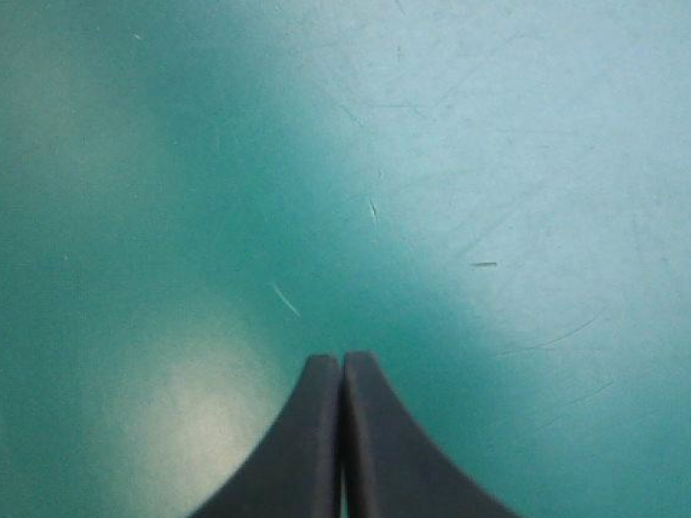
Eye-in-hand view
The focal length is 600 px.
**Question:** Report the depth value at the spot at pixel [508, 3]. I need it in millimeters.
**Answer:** About 249 millimeters from the camera.

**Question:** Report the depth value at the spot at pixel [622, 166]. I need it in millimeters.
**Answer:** About 238 millimeters from the camera.

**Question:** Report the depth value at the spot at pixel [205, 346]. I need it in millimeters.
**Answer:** About 257 millimeters from the camera.

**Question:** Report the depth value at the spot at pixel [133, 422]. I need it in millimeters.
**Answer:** About 259 millimeters from the camera.

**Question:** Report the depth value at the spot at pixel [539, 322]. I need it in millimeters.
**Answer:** About 239 millimeters from the camera.

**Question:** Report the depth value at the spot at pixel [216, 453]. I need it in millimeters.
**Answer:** About 253 millimeters from the camera.

